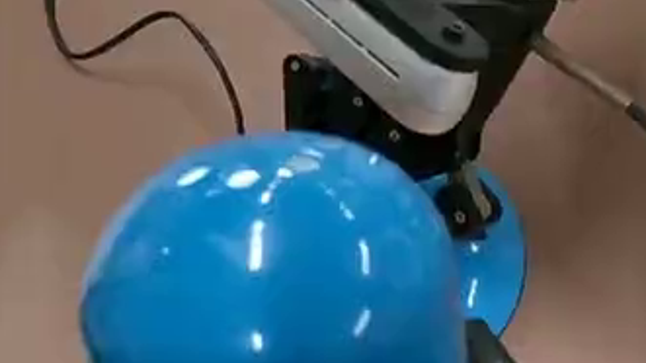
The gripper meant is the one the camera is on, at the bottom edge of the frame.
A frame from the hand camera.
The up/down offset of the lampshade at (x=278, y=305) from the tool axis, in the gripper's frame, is 3.3 centimeters up.
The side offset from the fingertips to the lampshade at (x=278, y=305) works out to 0.4 centimeters left.
